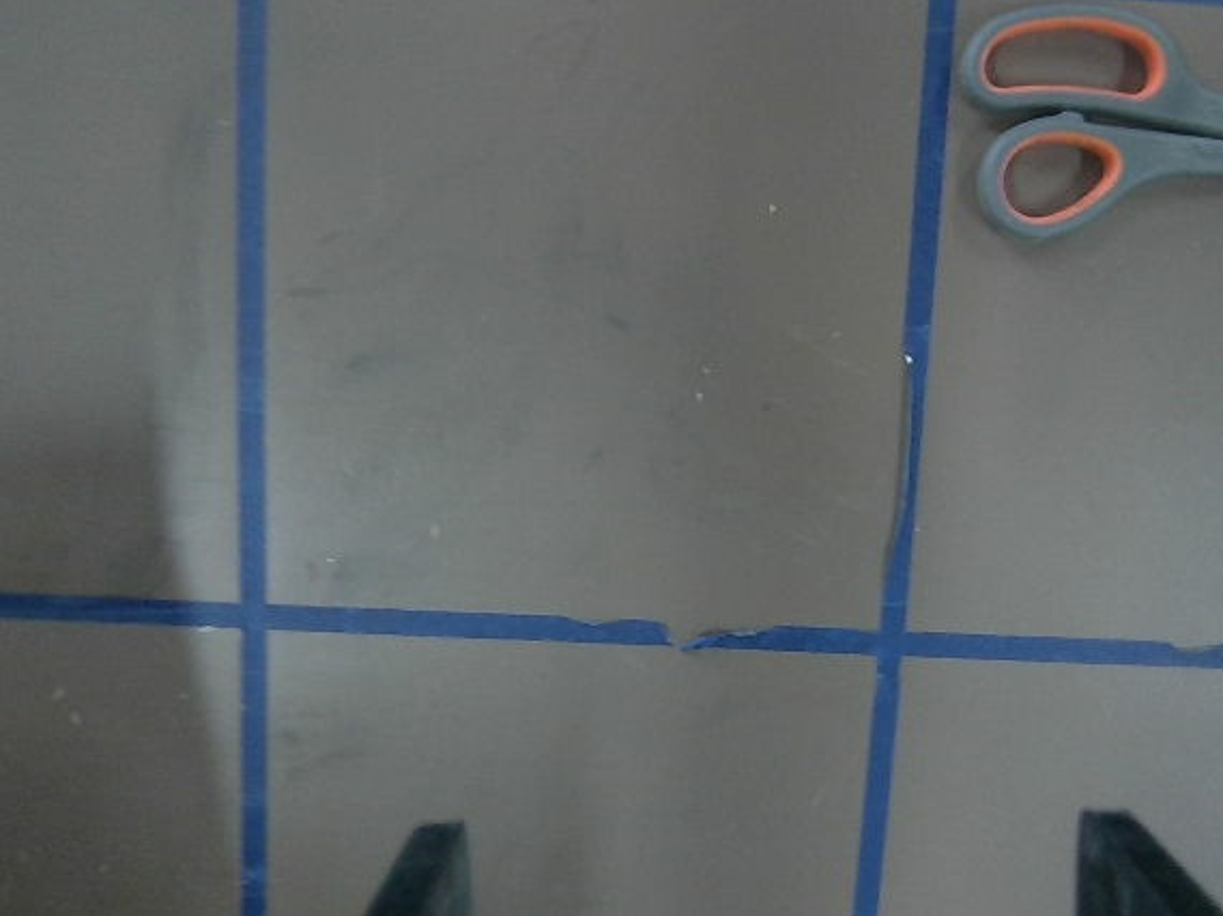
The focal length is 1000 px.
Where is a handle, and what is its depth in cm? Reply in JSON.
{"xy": [1172, 102], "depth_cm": 34.1}
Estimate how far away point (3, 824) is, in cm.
38.0
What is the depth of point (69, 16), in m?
0.337
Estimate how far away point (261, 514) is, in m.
0.365
